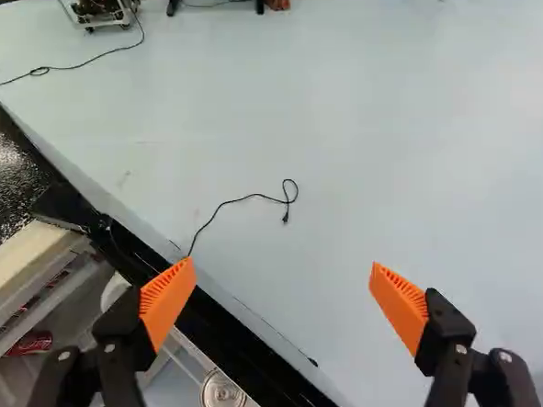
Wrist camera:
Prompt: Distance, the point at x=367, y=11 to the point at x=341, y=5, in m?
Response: Between the point at x=367, y=11 and the point at x=341, y=5, the distance is 0.30 m.

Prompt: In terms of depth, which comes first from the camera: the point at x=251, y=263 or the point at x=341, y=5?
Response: Checking the point at x=251, y=263 against the point at x=341, y=5, the one with less depth is the point at x=251, y=263.

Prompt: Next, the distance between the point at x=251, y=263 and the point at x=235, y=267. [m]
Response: The segment joining the point at x=251, y=263 and the point at x=235, y=267 has a length of 0.08 m.

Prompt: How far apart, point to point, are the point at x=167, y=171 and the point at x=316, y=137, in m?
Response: From the point at x=167, y=171 to the point at x=316, y=137 it is 0.95 m.

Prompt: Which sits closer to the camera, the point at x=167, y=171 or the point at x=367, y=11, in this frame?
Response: Of the two, the point at x=167, y=171 and the point at x=367, y=11, the one nearest the camera is the point at x=167, y=171.

